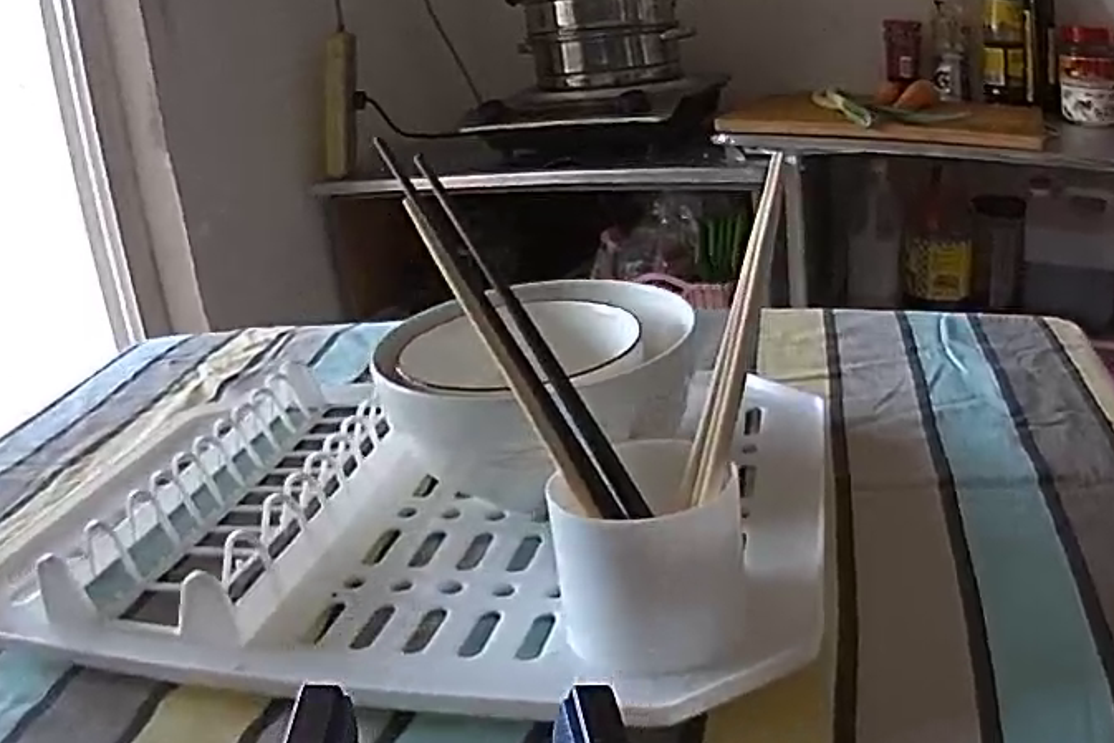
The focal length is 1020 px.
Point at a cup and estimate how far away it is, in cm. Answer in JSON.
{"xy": [651, 589], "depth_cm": 32.9}
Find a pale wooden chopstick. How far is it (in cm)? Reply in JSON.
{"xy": [734, 358], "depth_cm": 35.5}
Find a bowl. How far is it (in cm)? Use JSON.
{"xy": [475, 439], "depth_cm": 43.0}
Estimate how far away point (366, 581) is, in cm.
43.9
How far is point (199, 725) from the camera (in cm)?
37.1
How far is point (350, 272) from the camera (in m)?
1.673
